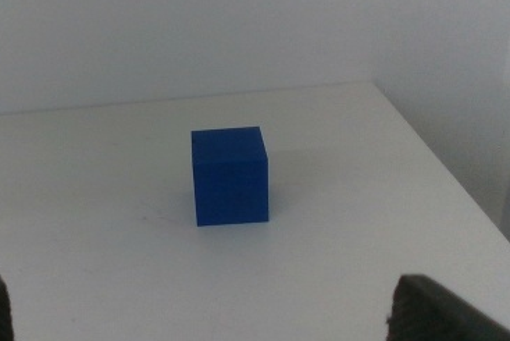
Prompt: Is the blue cube positioned to the left or right of the gripper in this frame?
Response: Right.

Prompt: Say the depth of the blue cube. In cm, please.
Response: Approx. 44.4 centimeters.

